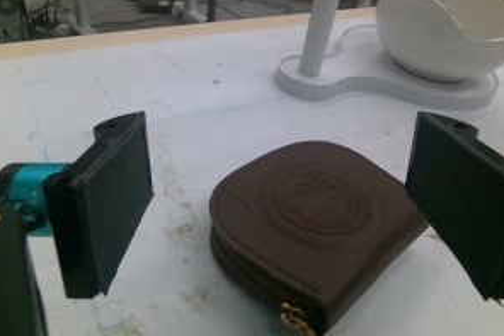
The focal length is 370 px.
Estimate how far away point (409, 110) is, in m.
0.335
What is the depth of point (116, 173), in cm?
8.0
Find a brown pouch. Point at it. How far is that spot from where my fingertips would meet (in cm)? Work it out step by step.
Where the fingertips would meet: pixel (278, 156), depth ≈ 11.4 cm
Brown pouch: pixel (317, 220), depth ≈ 17.5 cm
Ahead = object depth - fingertip depth = 17.5 - 11.4 = 6.1 cm
Right of the fingertips ≈ 2.4 cm
Down from the fingertips ≈ 3.5 cm
Total distance = √(ahead² + right² + down²) = √(6.1² + 2.4² + 3.5²) = 7.4 cm
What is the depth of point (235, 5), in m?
2.346
